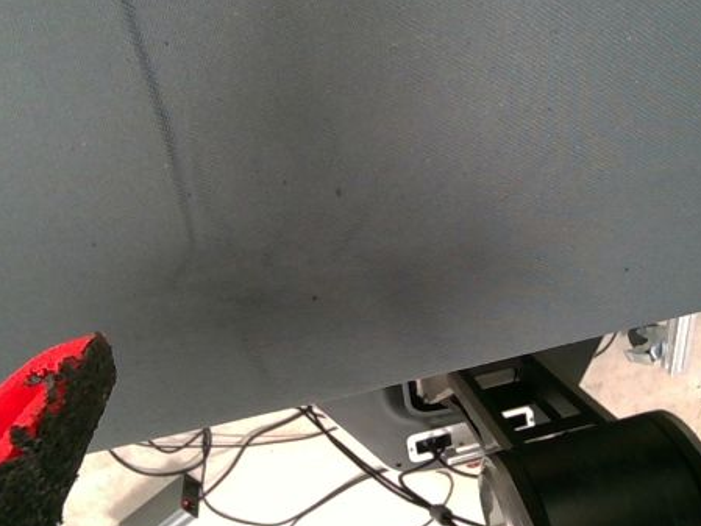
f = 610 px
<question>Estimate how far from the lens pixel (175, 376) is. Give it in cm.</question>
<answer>20.6</answer>
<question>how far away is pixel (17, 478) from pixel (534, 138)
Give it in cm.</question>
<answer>16.2</answer>
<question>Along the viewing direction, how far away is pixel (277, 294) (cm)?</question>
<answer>19.7</answer>
